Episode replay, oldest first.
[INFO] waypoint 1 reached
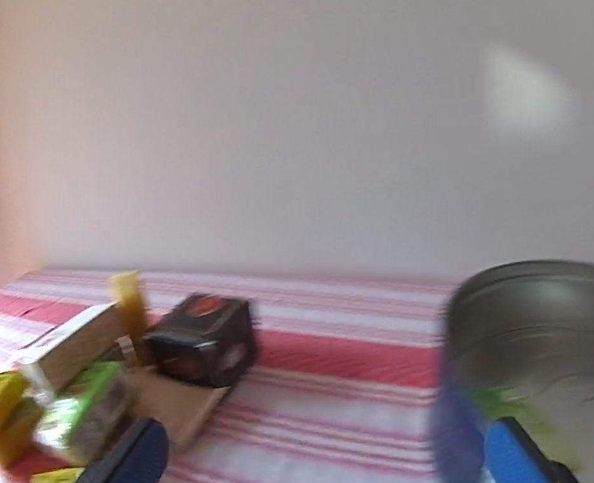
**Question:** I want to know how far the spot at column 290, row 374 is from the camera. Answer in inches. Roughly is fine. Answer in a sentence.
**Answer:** It's 10 inches away.

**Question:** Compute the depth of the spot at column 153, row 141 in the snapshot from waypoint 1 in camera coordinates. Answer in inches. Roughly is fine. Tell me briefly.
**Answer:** Around 17 inches.

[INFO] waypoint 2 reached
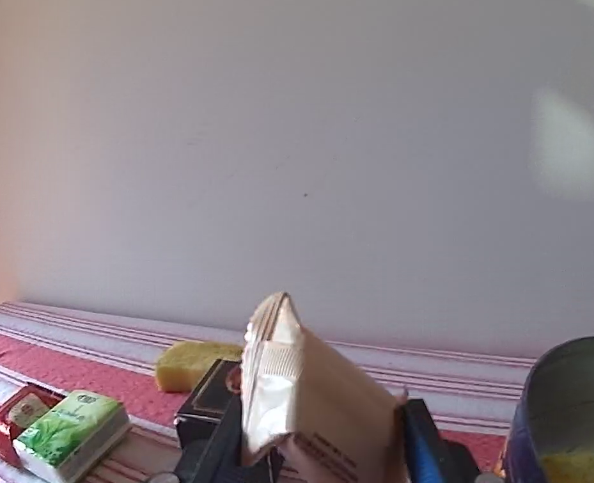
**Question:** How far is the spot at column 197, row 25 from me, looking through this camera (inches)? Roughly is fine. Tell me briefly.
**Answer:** Around 13 inches.

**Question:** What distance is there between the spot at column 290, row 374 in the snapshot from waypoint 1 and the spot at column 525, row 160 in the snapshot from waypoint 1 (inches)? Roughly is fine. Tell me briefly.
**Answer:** About 11 inches, straight-line.

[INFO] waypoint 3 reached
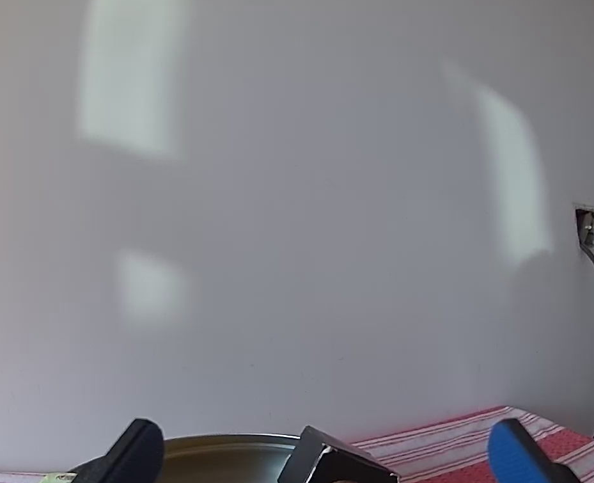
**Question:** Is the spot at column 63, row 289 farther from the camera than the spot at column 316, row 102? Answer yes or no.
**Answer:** no

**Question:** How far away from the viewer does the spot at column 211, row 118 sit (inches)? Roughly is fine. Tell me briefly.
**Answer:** Looks like 18 inches.

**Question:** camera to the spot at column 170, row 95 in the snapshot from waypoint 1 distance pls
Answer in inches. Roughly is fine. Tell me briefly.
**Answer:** Somewhere near 16 inches.

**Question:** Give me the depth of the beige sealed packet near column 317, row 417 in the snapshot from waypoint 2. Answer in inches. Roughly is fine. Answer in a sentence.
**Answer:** I'd say 3 inches.

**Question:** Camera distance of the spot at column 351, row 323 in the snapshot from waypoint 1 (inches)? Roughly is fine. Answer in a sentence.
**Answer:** It's about 13 inches away.

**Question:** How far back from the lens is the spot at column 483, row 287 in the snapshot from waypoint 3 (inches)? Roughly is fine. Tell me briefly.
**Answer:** Approximately 20 inches.

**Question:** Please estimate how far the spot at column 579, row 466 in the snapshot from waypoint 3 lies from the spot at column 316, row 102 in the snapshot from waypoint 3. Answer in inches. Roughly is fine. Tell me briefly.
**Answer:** Somewhere around 20 inches.

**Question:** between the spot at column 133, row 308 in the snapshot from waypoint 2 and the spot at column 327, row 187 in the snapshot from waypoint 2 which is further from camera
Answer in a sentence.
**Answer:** The spot at column 133, row 308 in the snapshot from waypoint 2 is the more distant one.

